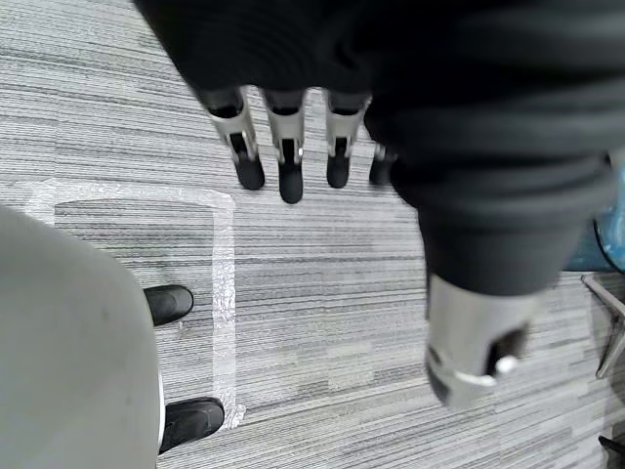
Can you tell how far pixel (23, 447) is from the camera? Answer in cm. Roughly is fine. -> 12cm
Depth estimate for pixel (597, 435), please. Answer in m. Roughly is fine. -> 0.95m
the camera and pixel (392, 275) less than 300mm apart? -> no
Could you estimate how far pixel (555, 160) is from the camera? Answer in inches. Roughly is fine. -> 2in
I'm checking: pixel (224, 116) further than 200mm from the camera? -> no
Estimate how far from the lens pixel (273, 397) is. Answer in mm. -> 579mm
